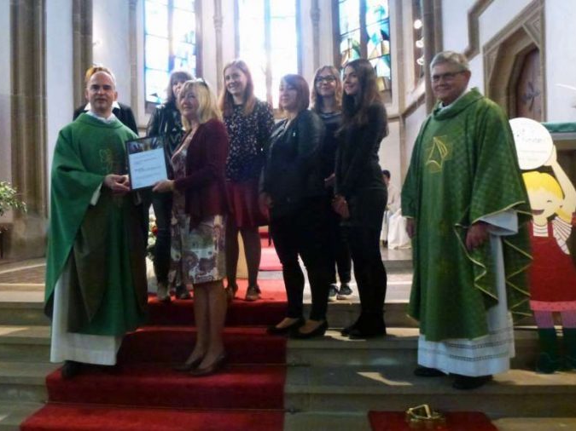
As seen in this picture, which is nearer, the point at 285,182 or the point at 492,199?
the point at 492,199

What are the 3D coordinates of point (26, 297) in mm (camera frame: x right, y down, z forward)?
(-1765, 557, 3678)

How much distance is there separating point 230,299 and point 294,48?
11566mm

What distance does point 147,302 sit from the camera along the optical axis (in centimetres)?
300

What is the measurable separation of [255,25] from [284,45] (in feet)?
3.00

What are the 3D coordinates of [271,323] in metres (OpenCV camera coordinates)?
(-0.10, 0.66, 3.32)

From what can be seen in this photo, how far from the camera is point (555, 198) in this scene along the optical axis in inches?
111

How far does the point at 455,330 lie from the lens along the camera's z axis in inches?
100

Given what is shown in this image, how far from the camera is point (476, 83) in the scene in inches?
278

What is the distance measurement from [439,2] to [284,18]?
669 centimetres

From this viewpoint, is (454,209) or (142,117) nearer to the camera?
(454,209)

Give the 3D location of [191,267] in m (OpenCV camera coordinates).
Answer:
(-0.48, 0.26, 2.73)

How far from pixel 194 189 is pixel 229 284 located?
88 centimetres

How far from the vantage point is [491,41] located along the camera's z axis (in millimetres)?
6381

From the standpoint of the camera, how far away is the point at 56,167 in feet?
9.31

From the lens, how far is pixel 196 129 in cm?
282

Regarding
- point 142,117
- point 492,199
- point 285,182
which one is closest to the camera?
point 492,199

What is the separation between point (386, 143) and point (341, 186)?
30.4 ft

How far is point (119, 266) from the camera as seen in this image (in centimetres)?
287

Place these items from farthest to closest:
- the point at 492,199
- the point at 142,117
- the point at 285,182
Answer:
the point at 142,117 > the point at 285,182 > the point at 492,199

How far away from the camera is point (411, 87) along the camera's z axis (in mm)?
11111

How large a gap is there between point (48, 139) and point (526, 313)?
7118 mm

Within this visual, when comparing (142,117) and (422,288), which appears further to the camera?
(142,117)
